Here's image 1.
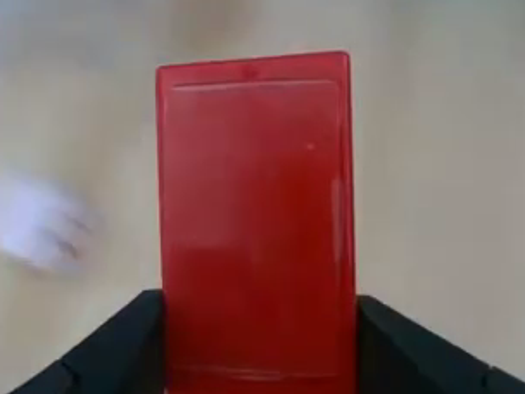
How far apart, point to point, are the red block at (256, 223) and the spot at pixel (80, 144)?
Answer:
230 mm
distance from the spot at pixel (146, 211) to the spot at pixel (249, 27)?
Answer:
115 mm
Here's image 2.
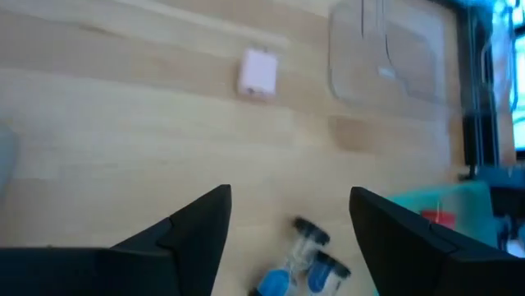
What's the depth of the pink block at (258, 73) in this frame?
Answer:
294 mm
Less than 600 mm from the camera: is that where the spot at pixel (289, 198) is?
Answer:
yes
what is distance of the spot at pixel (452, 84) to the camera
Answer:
488 mm
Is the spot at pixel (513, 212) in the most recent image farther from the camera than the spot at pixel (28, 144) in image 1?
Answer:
yes
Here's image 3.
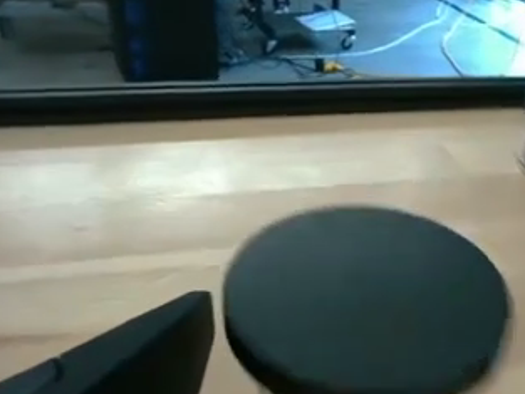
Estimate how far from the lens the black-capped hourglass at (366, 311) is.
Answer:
81 mm
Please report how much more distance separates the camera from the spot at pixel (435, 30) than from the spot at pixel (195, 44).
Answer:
990 mm
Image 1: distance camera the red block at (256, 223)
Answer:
96 mm
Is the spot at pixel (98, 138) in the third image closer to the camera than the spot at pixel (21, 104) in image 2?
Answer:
no
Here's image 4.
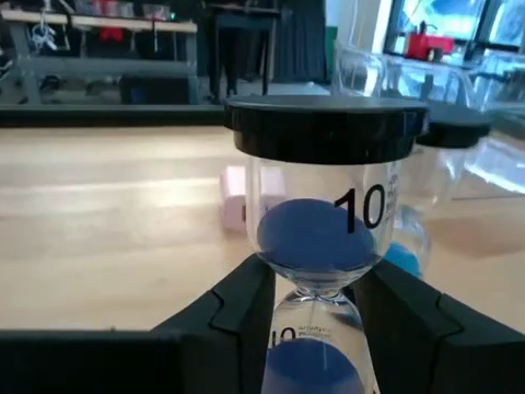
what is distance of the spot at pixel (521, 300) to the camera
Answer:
191 mm
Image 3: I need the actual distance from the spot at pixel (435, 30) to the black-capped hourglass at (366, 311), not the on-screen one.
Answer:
4057 mm
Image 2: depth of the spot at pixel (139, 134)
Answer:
264 mm
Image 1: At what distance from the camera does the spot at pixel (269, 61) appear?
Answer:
97 mm
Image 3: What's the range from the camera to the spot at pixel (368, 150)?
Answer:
350 mm
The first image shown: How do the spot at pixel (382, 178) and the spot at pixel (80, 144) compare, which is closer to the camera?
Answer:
the spot at pixel (382, 178)
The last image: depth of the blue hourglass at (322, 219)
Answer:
76 mm
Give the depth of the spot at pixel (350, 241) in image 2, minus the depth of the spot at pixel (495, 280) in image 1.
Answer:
132 mm
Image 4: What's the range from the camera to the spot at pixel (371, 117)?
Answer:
66 mm
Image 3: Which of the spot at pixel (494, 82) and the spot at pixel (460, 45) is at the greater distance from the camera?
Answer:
the spot at pixel (460, 45)
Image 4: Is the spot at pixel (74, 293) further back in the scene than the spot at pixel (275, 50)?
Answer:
no
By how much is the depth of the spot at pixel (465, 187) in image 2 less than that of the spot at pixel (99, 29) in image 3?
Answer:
2937 mm
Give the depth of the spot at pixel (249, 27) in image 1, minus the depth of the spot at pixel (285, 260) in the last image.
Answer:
224 mm
